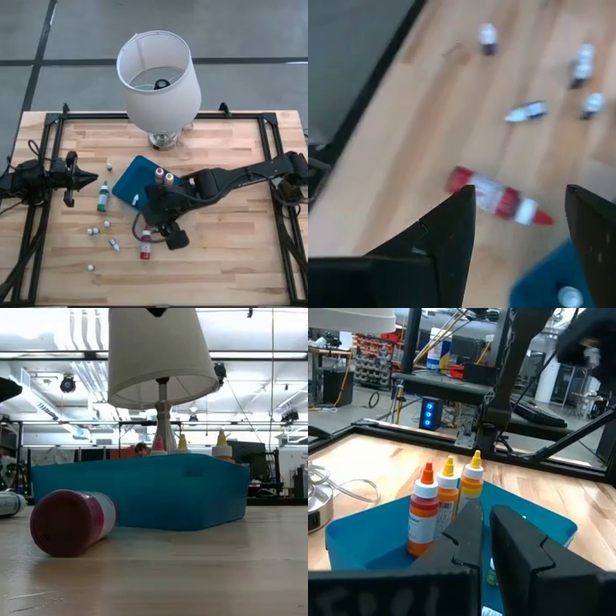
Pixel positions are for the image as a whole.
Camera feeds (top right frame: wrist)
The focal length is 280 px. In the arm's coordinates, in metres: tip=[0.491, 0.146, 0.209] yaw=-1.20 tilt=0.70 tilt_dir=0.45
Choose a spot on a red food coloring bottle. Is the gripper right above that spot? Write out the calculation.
Red food coloring bottle: at (499, 201)
Spot straight below the gripper: (523, 233)
Offset right in the picture ≈ -0.024 m
Offset up in the picture ≈ 0.030 m
Picture right, in the arm's axes = (cos(yaw), sin(yaw)) = (cos(-1.20), sin(-1.20)) = (0.362, -0.932)
Picture up, in the arm's axes = (-sin(yaw), cos(yaw)) = (0.932, 0.362)
Move = offset right × picture right + offset up × picture up = -0.024 × (0.362, -0.932) + 0.030 × (0.932, 0.362) = (0.019, 0.033) m
New position = tip + move = (0.491, 0.146) + (0.019, 0.033) = (0.510, 0.179) m
Length of the move = √(0.019² + 0.033²) = 0.038 m
Lined up (within 0.02 m)? 0.038 ≥ 0.02, so no
